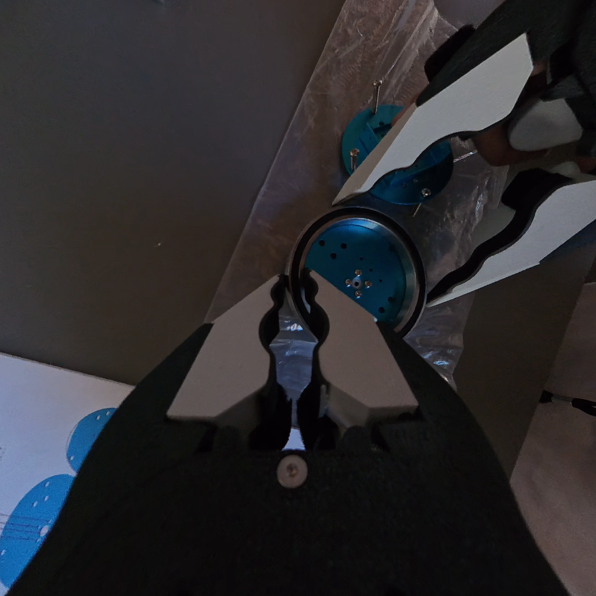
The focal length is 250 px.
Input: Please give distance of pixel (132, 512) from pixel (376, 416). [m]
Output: roughly 0.054 m
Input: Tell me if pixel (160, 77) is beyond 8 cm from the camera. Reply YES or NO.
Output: YES
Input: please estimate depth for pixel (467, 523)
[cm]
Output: roughly 4.3 cm
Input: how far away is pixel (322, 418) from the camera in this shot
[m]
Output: roughly 0.154 m
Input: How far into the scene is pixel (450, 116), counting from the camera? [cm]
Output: roughly 11.6 cm
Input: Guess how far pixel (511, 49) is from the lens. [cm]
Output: roughly 10.0 cm
